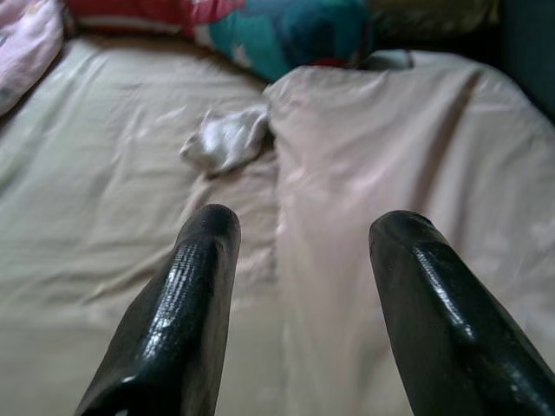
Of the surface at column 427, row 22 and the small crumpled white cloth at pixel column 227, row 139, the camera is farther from the surface at column 427, row 22.
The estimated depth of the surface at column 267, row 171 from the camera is 23.2 in.
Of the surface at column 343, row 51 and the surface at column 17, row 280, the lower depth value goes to the surface at column 17, row 280.
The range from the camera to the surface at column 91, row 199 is 21.5 in.
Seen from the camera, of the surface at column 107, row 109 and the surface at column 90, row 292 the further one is the surface at column 107, row 109.
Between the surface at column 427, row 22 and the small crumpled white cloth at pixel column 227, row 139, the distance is 22.4 in.
